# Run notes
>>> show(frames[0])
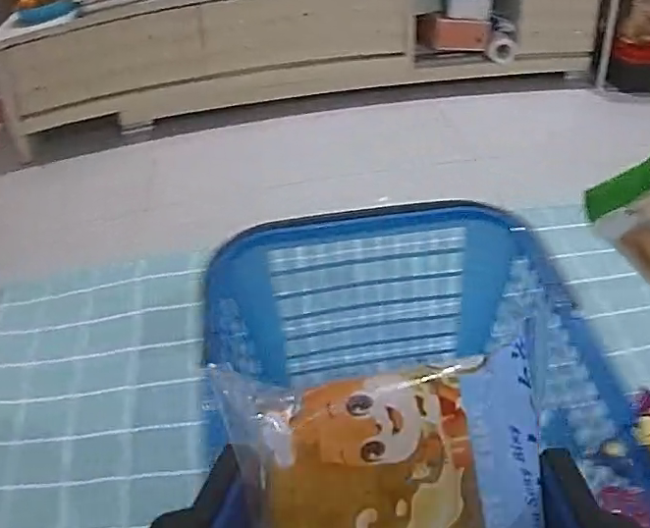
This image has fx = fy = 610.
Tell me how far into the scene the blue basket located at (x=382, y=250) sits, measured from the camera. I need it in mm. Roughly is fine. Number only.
339

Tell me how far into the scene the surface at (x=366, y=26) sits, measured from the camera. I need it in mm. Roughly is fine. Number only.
1493

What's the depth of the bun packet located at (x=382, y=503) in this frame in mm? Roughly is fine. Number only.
98

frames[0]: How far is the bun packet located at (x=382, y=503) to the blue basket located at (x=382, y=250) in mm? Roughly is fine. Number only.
247

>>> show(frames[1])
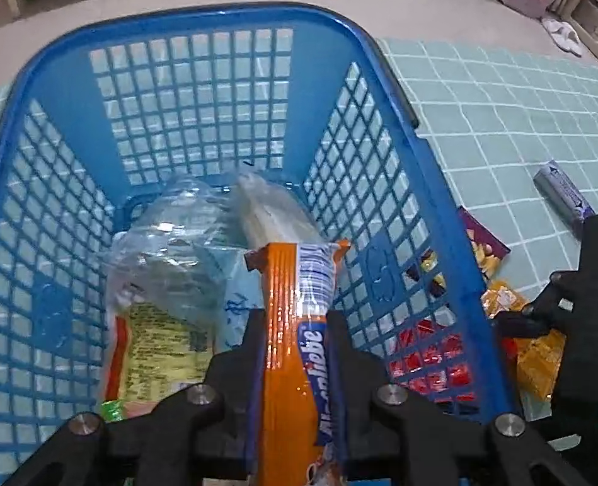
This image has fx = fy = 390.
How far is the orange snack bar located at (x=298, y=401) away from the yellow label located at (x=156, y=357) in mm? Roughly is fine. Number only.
138

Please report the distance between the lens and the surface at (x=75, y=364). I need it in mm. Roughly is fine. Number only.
165

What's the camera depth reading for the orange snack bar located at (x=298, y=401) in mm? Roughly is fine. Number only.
99

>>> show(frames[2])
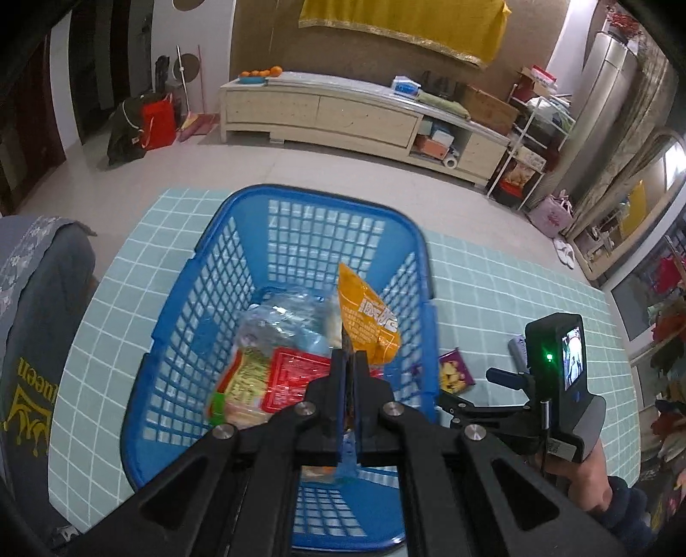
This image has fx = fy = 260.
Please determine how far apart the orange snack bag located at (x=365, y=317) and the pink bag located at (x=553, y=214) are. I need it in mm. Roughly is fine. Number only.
1911

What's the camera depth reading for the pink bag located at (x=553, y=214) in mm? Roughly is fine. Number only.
1330

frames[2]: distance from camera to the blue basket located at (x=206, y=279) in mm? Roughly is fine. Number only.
183

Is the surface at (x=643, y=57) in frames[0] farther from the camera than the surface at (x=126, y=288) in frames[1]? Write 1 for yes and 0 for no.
1

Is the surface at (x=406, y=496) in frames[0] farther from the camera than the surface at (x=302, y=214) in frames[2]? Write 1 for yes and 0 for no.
0

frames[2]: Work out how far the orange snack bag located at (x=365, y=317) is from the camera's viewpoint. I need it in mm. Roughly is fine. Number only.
127

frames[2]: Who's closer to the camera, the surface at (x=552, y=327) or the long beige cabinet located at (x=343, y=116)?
surface at (x=552, y=327)

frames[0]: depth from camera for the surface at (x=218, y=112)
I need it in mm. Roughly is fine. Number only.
1624

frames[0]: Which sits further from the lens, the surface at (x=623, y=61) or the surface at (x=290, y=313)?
surface at (x=623, y=61)

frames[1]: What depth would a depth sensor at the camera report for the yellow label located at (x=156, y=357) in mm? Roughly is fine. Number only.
208

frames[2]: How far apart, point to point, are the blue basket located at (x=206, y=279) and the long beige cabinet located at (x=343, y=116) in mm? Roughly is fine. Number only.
1379

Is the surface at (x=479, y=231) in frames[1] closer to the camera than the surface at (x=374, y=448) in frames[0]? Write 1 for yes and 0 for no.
0

